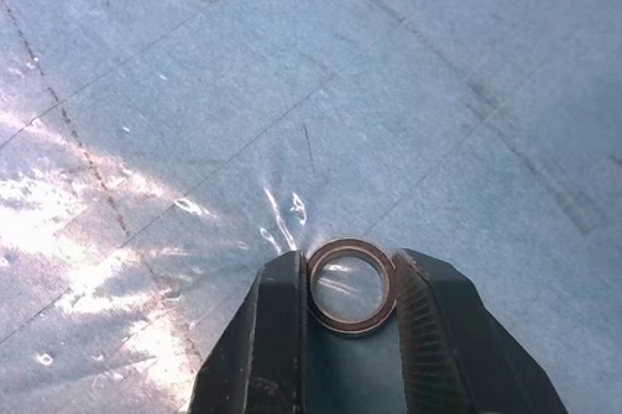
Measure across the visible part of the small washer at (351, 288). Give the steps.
Physical span ≈ 2.1 cm
Opposite edges: (350, 238), (353, 336)
Apparent span = √((353 − 350)² + (336 − 238)²) = 98 px
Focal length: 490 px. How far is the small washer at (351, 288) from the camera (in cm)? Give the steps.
Distance from the camera = focal length × physical span ÷ apparent span = 490 × 2.1 ÷ 98 = 10.5 cm
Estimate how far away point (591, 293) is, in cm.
11.3
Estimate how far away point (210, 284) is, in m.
0.11
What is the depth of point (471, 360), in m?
0.07
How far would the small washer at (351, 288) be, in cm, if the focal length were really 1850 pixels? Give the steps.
Distance from the camera = focal length × physical span ÷ apparent span = 1850 × 2.1 ÷ 98 = 39.6 cm
